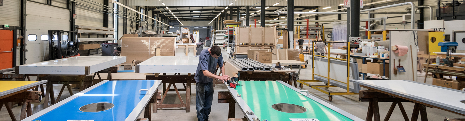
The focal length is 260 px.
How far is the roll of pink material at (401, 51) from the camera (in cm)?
623.0
